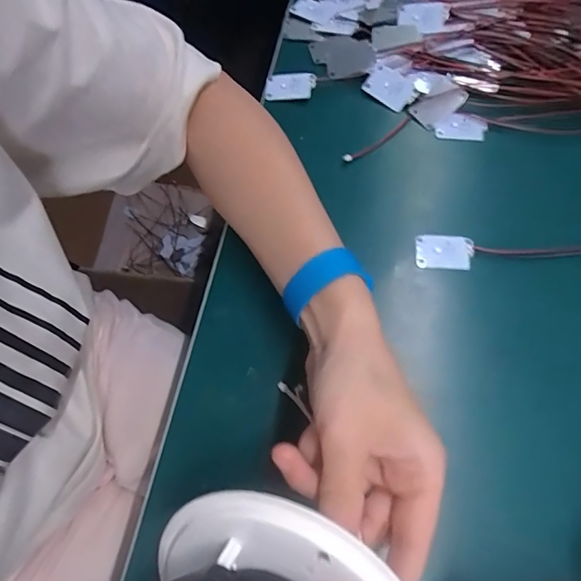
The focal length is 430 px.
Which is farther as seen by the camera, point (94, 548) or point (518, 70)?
point (94, 548)

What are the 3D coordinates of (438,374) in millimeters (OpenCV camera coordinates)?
(99, 57, 293)

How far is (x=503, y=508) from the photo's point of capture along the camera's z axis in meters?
0.26

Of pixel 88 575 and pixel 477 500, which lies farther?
pixel 88 575

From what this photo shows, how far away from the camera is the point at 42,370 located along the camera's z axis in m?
0.27

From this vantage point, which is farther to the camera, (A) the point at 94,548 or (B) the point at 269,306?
(A) the point at 94,548

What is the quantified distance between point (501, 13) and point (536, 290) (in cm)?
23.4

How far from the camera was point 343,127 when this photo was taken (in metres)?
0.34

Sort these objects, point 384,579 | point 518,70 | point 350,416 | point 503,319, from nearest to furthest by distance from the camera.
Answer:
1. point 384,579
2. point 350,416
3. point 503,319
4. point 518,70

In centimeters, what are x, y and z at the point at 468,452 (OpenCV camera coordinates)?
(11.4, 10.4, 27.9)

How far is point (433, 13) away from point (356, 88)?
83mm

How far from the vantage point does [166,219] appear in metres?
1.07

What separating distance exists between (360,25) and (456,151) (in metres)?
0.14

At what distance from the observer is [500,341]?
288 millimetres

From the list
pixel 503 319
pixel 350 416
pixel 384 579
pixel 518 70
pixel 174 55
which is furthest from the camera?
pixel 518 70

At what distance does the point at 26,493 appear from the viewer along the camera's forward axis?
31.3 cm

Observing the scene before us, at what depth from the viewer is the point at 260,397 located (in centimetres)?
27.5

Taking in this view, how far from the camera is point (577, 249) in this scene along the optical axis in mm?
299

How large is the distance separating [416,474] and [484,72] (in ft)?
1.02

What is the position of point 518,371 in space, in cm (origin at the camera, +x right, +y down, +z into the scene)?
(14.8, 5.3, 28.2)

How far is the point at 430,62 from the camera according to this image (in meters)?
0.35

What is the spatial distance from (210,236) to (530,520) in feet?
3.06

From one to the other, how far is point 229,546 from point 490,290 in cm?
22.6
